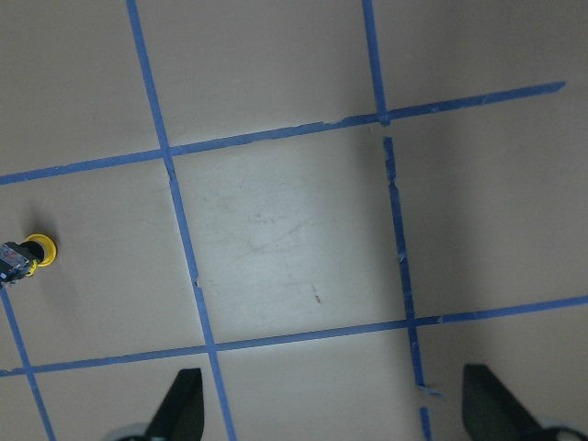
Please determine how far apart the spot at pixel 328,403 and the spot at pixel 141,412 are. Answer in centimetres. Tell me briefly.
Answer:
Between the spot at pixel 328,403 and the spot at pixel 141,412, the distance is 24.4 centimetres.
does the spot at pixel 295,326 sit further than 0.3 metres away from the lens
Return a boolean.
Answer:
True
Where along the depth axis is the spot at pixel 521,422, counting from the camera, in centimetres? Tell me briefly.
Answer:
From the lens, the spot at pixel 521,422 is about 10.5 centimetres away.
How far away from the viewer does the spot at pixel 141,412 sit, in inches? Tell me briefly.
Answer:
Measured from the camera, the spot at pixel 141,412 is 22.1 inches away.
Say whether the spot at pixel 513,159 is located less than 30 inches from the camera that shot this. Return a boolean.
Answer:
True
